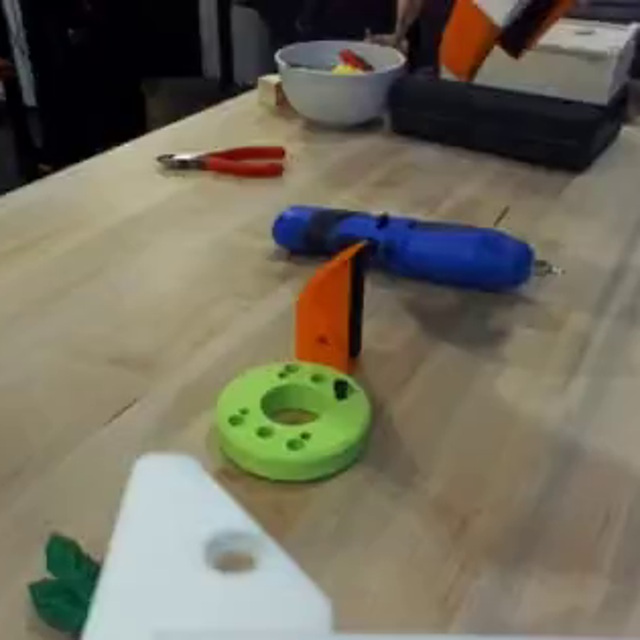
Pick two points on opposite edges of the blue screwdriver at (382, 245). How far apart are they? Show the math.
Actual size ≈ 23.4 cm
Edge pixels: (272, 231), (556, 268)
Size in pixels = √((556 − 272)² + (268 − 231)²) = 286 px
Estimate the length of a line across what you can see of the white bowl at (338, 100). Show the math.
Actual size ≈ 12.4 cm
Edge pixels: (283, 83), (393, 83)
Size in pixels = 393 − 283 = 110 px
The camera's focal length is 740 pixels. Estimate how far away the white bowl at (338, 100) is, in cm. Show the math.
Distance = focal length × actual size / size in pixels = 740 × 12.4 / 110 = 83.4 cm
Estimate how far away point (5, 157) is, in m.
3.282
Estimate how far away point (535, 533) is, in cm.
37.7
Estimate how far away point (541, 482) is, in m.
0.407
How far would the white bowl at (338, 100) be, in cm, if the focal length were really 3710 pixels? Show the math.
Distance = focal length × actual size / size in pixels = 3710 × 12.4 / 110 = 418.2 cm
